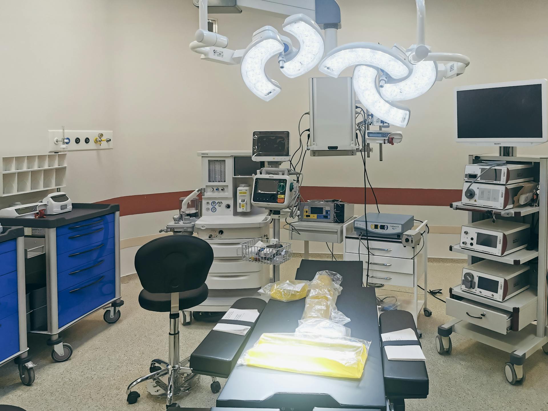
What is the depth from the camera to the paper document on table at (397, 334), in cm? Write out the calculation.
Edges: (380, 334), (415, 334)
Actual span parallel to the image plane ≈ 15.4 cm
Apparent span = 415 - 380 = 35 px
Focal length ≈ 440 px
Distance from the camera = focal length * actual span / apparent span = 440 * 15.4 / 35 = 193.6 cm
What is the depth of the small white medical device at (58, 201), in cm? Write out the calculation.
Edges: (42, 201), (71, 201)
Actual span parallel to the image plane ≈ 21.1 cm
Apparent span = 71 - 42 = 29 px
Distance from the camera = focal length * actual span / apparent span = 440 * 21.1 / 29 = 320.1 cm
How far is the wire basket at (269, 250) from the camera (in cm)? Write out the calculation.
Edges: (241, 250), (292, 253)
Actual span parallel to the image plane ≈ 33.5 cm
Apparent span = sqrt((292 - 241)^2 + (253 - 250)^2) = 51 px
Distance from the camera = focal length * actual span / apparent span = 440 * 33.5 / 51 = 289.0 cm
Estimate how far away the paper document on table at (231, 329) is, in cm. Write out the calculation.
Edges: (215, 326), (247, 331)
Actual span parallel to the image plane ≈ 15.5 cm
Apparent span = sqrt((247 - 215)^2 + (331 - 326)^2) = 32 px
Distance from the camera = focal length * actual span / apparent span = 440 * 15.5 / 32 = 213.1 cm
